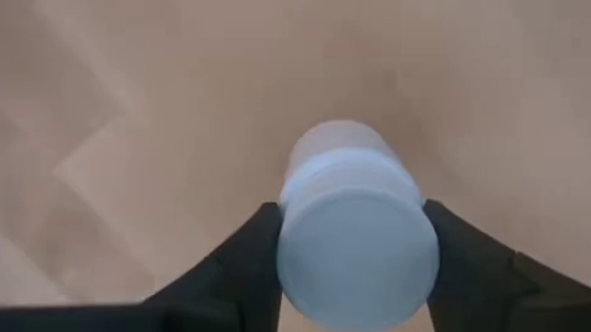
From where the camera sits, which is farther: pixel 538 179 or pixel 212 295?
pixel 538 179

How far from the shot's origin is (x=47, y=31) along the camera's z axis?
0.562 ft

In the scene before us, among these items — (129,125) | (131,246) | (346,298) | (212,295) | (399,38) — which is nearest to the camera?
(212,295)

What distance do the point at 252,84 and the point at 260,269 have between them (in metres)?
0.106

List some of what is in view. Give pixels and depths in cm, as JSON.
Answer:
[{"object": "white pill bottle", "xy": [355, 247], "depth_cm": 8.6}]

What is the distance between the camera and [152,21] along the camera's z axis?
6.45 inches

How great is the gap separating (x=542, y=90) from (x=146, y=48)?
6.26 inches

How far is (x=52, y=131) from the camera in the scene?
18.7 centimetres

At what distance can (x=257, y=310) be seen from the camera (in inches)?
2.97

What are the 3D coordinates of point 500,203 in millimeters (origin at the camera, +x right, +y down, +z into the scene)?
(86, 16, 167)

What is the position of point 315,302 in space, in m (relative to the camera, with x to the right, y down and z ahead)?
(0.005, 0.031, 0.090)

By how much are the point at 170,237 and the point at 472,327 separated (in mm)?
160

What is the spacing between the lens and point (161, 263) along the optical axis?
0.201 metres

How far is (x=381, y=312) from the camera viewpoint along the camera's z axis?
89mm

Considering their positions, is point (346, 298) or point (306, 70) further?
point (306, 70)

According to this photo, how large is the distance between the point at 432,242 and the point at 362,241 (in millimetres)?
15

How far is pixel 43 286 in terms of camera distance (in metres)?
0.218

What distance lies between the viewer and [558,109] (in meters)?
0.152
